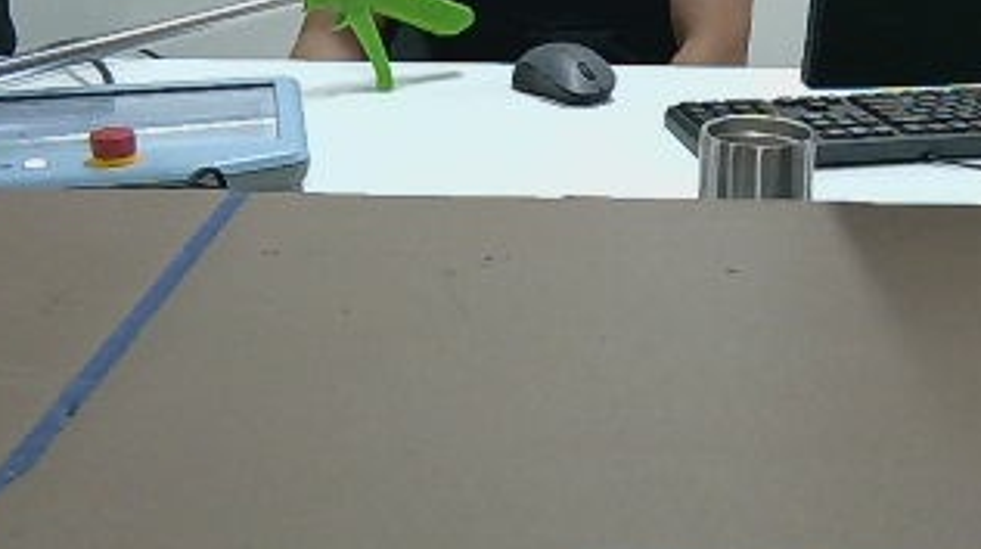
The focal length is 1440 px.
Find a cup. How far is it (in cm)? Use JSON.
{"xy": [752, 156], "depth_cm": 69.6}
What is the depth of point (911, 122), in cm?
110.9
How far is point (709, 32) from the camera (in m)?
1.543
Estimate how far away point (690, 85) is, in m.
1.273
